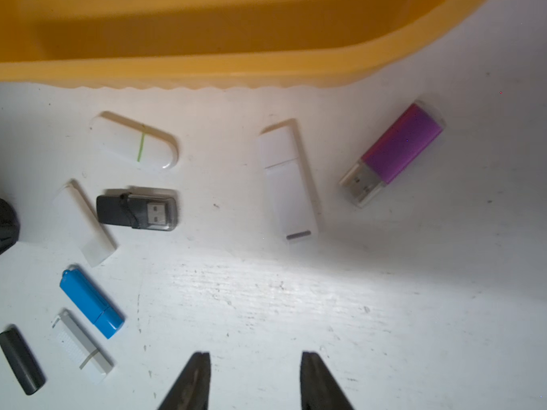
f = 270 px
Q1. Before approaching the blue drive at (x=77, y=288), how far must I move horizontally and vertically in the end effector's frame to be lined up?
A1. Move 11.6 centimetres left and 3.5 centimetres down.

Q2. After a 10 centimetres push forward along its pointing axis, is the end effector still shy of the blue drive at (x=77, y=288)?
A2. No.

